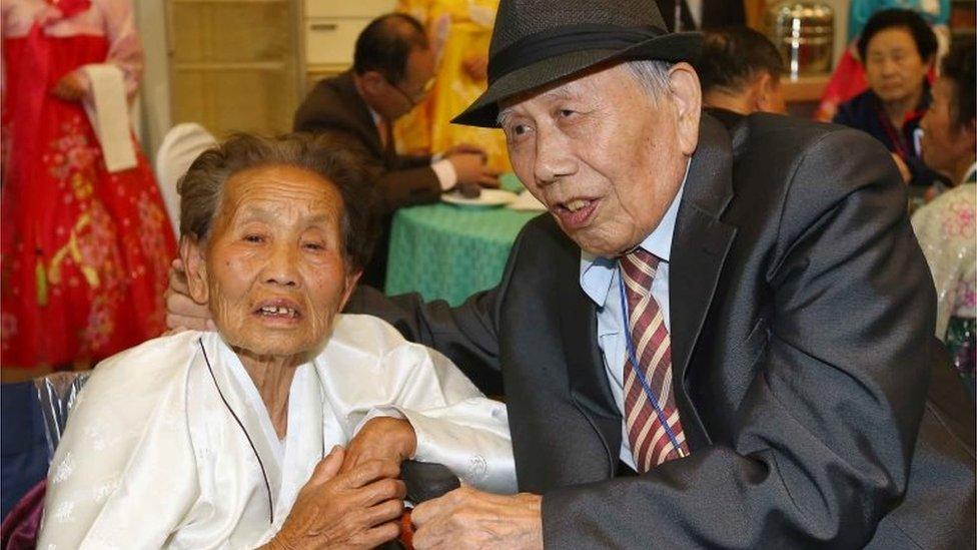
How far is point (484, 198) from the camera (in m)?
4.22
